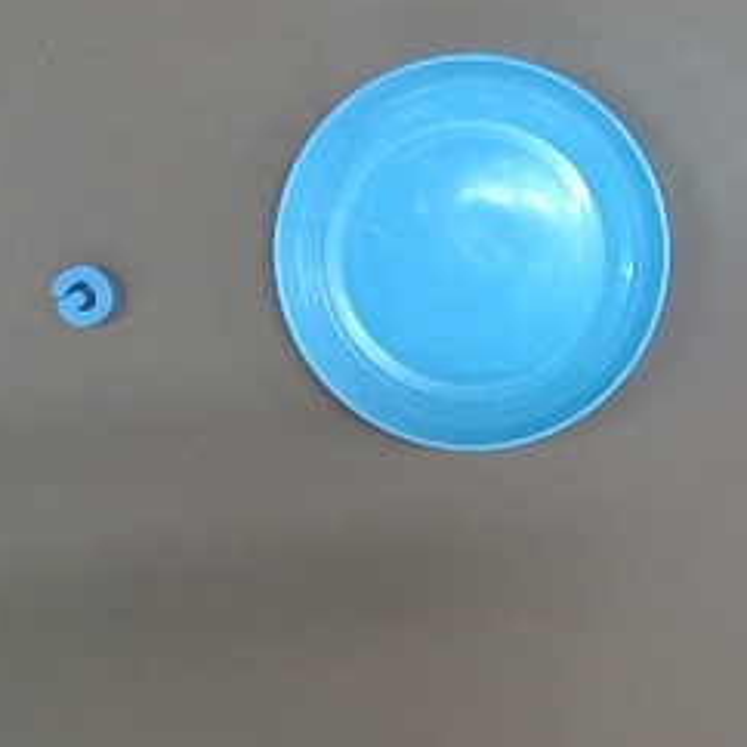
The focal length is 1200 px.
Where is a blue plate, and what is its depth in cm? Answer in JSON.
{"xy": [470, 229], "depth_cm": 61.7}
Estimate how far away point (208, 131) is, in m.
0.619
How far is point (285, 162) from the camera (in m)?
0.620
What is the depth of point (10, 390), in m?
0.630
